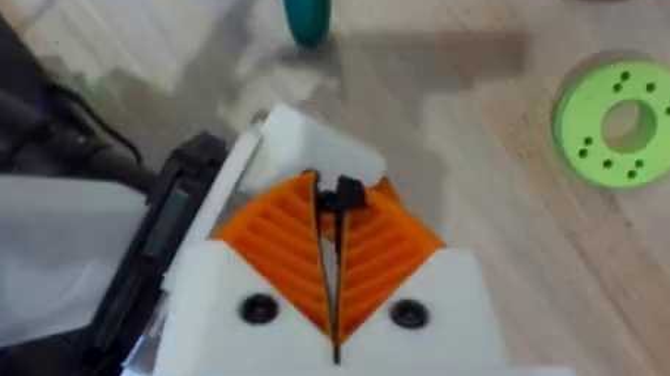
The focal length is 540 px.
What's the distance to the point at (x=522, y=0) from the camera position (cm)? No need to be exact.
37 cm.
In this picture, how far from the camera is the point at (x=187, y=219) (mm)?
It's about 208 mm away.
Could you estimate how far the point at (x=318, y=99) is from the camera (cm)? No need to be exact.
About 39 cm from the camera.
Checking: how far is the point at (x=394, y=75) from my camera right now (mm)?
It's 383 mm away.
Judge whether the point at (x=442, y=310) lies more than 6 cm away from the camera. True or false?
True
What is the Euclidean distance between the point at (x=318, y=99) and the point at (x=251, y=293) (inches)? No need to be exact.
About 10 in, straight-line.
